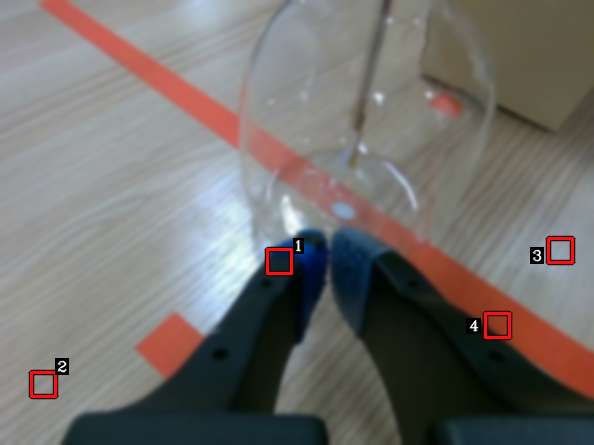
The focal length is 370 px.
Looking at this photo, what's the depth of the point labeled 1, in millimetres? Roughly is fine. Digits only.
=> 101
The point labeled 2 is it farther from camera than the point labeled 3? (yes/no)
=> no
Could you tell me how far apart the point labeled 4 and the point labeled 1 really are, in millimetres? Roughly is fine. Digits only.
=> 102
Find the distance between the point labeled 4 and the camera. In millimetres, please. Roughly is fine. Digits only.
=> 148
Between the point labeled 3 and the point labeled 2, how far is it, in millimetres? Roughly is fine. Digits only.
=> 227
